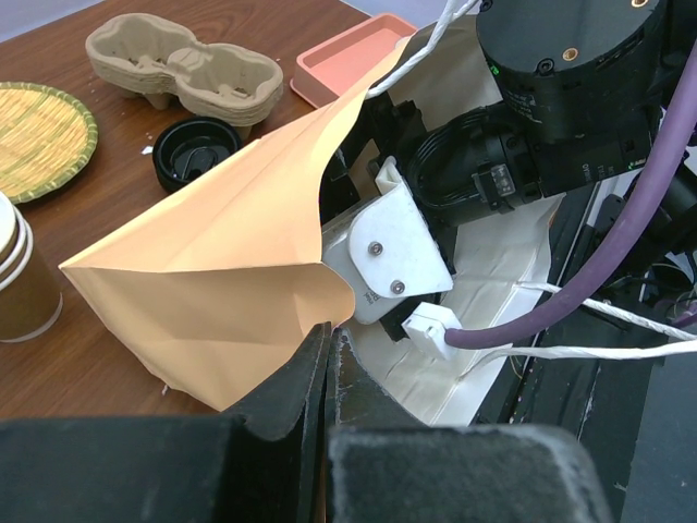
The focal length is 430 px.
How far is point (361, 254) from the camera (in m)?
0.17
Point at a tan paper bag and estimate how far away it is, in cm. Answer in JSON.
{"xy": [214, 283], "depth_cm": 18.9}
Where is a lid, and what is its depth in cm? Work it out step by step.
Position in the image: (192, 146)
Edge pixels: (156, 170), (226, 123)
Size in pixels = sqrt((226 - 156)**2 + (170 - 123)**2) = 84 px
Physical size ~ 8.8 cm
Depth = focal length * physical size / size in pixels = 430 * 8.8 / 84 = 45.0 cm
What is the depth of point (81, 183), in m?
0.44
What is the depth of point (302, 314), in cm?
17.6
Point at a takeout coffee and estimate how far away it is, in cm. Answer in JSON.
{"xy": [29, 293], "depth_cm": 31.3}
